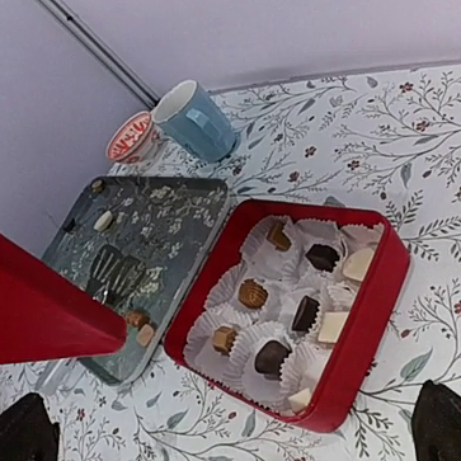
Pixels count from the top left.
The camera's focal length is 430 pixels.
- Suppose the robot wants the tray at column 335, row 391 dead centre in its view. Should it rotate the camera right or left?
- right
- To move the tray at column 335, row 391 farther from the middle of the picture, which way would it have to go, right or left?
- right
